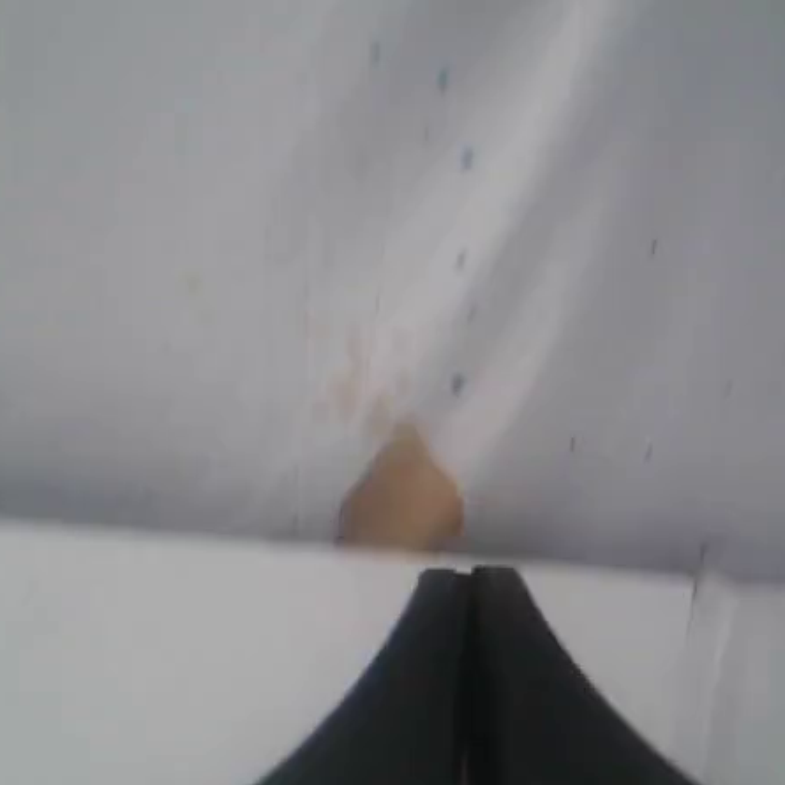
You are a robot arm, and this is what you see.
The gripper's remaining advance to be level with the measuring cup at (775,697) is 208mm.
Compared with the fingertips, the measuring cup at (775,697) sits off to the side by 137mm to the right.
Per the wrist feed, pointing the jaws at the measuring cup at (775,697) needs a move down.
